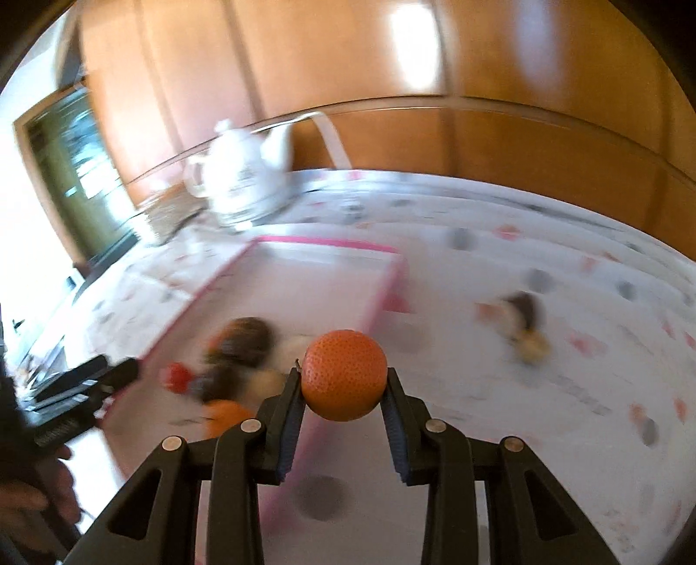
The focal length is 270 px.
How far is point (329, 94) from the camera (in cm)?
35.5
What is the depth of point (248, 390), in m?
0.180
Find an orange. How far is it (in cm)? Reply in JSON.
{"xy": [344, 365], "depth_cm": 9.7}
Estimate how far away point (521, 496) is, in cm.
4.3
